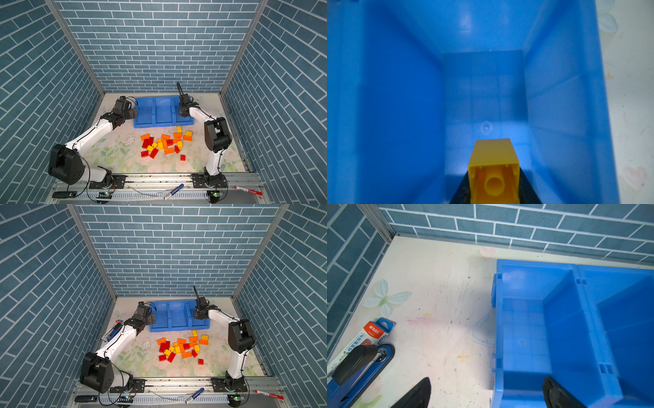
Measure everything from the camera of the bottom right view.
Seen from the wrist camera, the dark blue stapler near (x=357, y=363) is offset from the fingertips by 226 mm to the left.
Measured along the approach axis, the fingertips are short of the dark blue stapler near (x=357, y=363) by 78 mm.
